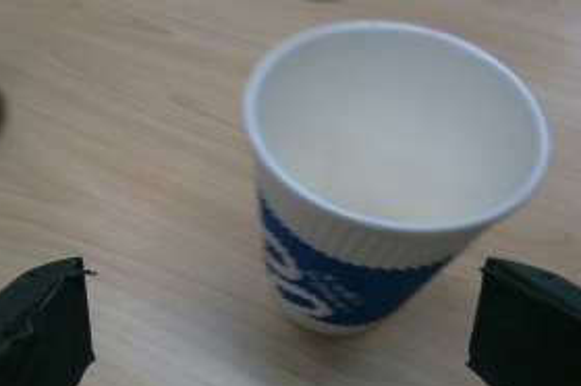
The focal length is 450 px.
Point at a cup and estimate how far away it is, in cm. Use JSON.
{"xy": [397, 131], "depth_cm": 15.6}
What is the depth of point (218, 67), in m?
0.274
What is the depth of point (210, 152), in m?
0.236
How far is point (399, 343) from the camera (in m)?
0.180
